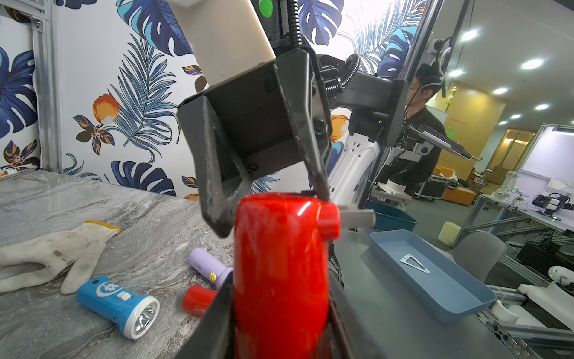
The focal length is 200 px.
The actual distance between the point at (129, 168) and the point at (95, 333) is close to 53.0cm.
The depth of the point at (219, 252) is 47.6cm.
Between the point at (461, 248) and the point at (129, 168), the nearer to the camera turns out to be the point at (129, 168).
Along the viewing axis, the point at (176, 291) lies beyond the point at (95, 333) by 8.8cm.
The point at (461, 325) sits 46.7cm from the camera.
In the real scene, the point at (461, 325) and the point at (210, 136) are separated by 67.9cm, point to point.
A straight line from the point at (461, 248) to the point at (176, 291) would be 131.5cm long.
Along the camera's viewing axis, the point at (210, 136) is 11.5cm out.
